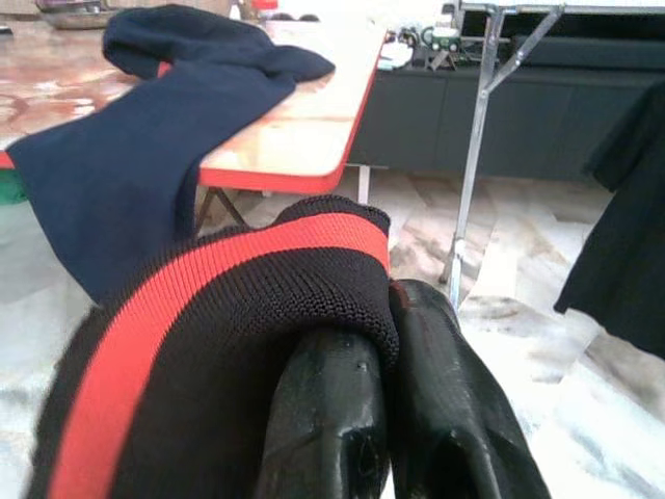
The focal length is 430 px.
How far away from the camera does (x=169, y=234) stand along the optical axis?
0.343 meters

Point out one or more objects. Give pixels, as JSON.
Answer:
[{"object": "red band", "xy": [160, 301]}]

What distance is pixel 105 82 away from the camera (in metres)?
0.528

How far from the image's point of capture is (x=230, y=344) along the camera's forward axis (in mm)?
69

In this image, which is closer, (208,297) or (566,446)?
(208,297)

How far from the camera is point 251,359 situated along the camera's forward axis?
0.070m

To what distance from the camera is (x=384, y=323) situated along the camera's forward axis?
0.068 meters

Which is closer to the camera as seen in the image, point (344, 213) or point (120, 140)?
point (344, 213)

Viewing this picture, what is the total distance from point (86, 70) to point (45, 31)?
0.381m

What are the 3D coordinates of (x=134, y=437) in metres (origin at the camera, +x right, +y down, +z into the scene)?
(-0.034, 0.032, 0.072)

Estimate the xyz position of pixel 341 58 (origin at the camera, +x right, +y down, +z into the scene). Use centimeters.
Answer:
(0.7, -30.7, 68.2)

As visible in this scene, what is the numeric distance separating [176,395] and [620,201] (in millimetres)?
1051

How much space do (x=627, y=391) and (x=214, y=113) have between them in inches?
44.86

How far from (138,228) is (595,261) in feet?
3.297

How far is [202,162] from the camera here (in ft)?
1.134

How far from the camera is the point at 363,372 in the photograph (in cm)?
6.1

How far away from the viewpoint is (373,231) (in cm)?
8.5

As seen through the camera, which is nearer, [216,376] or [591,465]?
[216,376]
